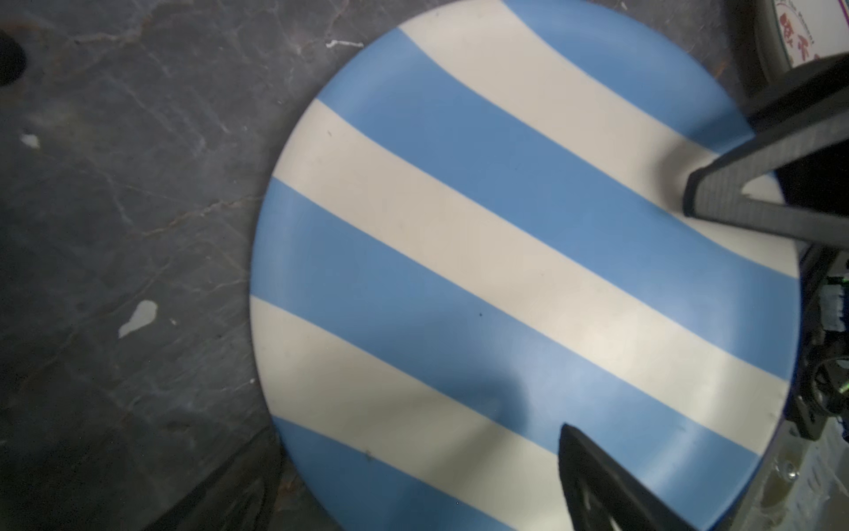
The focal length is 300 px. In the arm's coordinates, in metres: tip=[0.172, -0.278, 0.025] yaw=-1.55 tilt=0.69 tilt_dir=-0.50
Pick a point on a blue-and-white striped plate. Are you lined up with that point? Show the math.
Blue-and-white striped plate: pixel (491, 290)
Where the gripper would land if lowered vertically: (413, 435)
Gap right in the picture ≈ 0.026 m
Gap up in the picture ≈ 0.044 m
Picture right, in the arm's axes = (cos(yaw), sin(yaw)) = (cos(-1.55), sin(-1.55)) = (0.021, -1.000)
Picture up, in the arm's axes = (-sin(yaw), cos(yaw)) = (1.000, 0.021)
Move = gap right × picture right + gap up × picture up = 0.026 × (0.021, -1.000) + 0.044 × (1.000, 0.021) = (0.045, -0.025) m
Goal = tip + move = (0.172, -0.278) + (0.045, -0.025) = (0.217, -0.303) m
Distance to move = √(0.045² + (-0.025)²) = 0.051 m
Lined up (within 0.02 m)? 0.051 ≥ 0.02, so no
